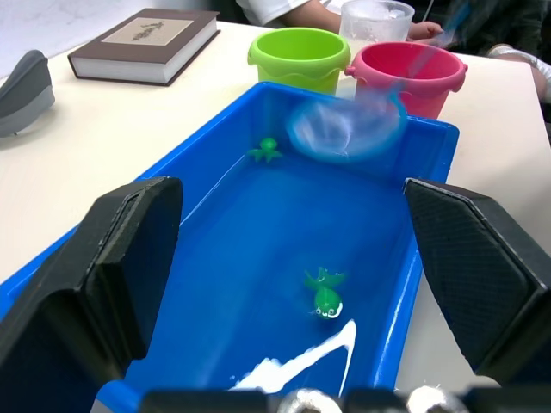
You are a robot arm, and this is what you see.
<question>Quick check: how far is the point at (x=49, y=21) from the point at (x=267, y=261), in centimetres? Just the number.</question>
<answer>65</answer>
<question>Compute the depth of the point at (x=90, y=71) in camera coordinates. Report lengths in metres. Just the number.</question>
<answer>0.54</answer>
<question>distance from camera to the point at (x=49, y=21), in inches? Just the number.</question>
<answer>24</answer>
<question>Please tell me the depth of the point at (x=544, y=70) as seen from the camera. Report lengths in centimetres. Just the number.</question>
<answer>80</answer>
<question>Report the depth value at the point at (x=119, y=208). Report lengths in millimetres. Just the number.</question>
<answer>67</answer>
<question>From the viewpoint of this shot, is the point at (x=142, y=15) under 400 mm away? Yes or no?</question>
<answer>no</answer>
